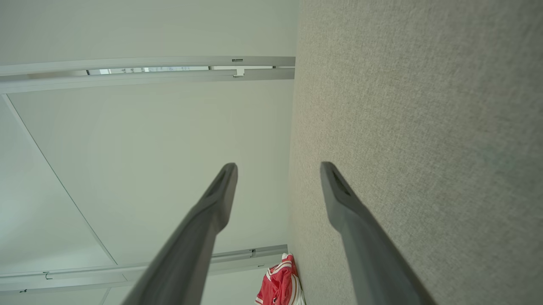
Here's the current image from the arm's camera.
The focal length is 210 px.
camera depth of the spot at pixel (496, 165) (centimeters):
10
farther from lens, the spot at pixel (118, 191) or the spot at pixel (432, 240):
spot at pixel (118, 191)
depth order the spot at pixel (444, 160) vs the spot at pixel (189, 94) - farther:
spot at pixel (189, 94)
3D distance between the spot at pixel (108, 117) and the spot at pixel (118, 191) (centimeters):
34
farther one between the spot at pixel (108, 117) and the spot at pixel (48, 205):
spot at pixel (48, 205)
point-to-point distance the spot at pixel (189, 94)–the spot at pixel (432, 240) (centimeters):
76
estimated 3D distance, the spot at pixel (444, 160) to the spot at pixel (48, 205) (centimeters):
131
